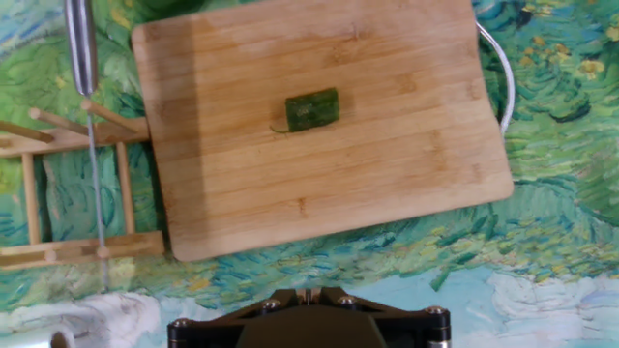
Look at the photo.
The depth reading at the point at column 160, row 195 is 0.440 m.
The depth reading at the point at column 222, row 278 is 0.437 m.
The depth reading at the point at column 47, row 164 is 0.448 m.
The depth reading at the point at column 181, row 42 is 0.436 m.
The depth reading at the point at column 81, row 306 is 0.436 m.
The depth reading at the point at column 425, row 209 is 0.426 m.
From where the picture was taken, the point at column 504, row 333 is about 0.433 m away.
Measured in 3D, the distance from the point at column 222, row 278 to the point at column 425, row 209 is 0.211 m.
